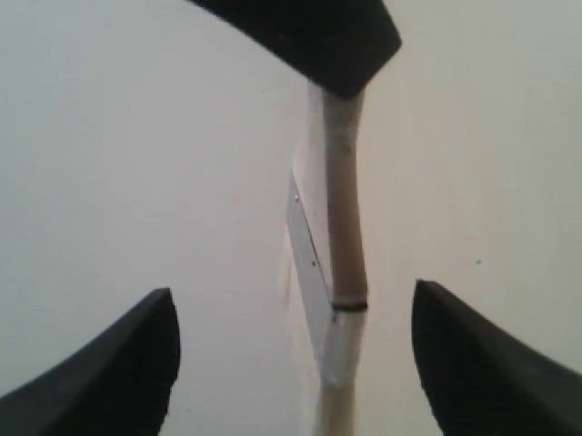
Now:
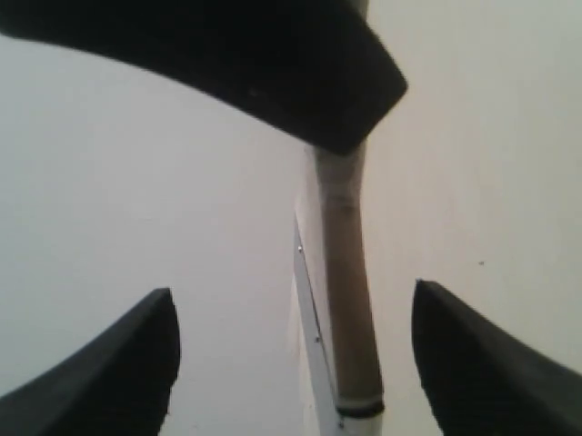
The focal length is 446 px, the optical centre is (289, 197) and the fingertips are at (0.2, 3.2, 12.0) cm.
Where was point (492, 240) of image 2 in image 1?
[490, 240]
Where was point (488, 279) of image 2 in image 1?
[486, 279]
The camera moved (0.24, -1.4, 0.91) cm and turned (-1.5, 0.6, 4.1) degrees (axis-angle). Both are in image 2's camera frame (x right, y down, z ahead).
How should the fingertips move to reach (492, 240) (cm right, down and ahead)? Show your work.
In image 1: (490, 240)
Lens distortion: small
Without the rotation = (490, 240) rotated by (1.5, -0.6, -4.1) degrees = (486, 214)
Disparity in y = 214 − 240 = -26 px
Pixels from centre = 214 − 197 = 17 px
Depth = (focal length × move down − pixels from centre × move ahead) / disparity = (446 × (-1.4) − 17 × 0.91) / (-26) = (-624.4 − 15.47) / (-26) = -639.87 / (-26) = 24.6 cm
Right of the camera = (x − centre x) × depth / focal length = (492 − 289) × 24.6 / 446 = 11.2 cm
Down from the camera = (y − centre y) × depth / focal length = (240 − 197) × 24.6 / 446 = 2.4 cm
From the fingertips = (right, down, depth) − fingertips = (11.2, 2.4, 24.6) − (0.2, 3.2, 12.0) = (11.0, -0.8, 12.6) cm
If I closed now, would that point be between the fingertips? no
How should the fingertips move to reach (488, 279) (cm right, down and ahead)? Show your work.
In image 1: (486, 279)
Lens distortion: small
Without the rotation = (486, 279) rotated by (1.5, -0.6, -4.1) degrees = (485, 253)
Disparity in y = 253 − 279 = -26 px
Pixels from centre = 253 − 197 = 56 px
Depth = (focal length × move down − pixels from centre × move ahead) / disparity = (446 × (-1.4) − 56 × 0.91) / (-26) = (-624.4 − 50.96) / (-26) = -675.36 / (-26) = 26.0 cm
Right of the camera = (x − centre x) × depth / focal length = (488 − 289) × 26.0 / 446 = 11.6 cm
Down from the camera = (y − centre y) × depth / focal length = (279 − 197) × 26.0 / 446 = 4.8 cm
From the fingertips = (right, down, depth) − fingertips = (11.6, 4.8, 26.0) − (0.2, 3.2, 12.0) = (11.4, 1.6, 14.0) cm
If I closed now, would that point be between the fingertips? no
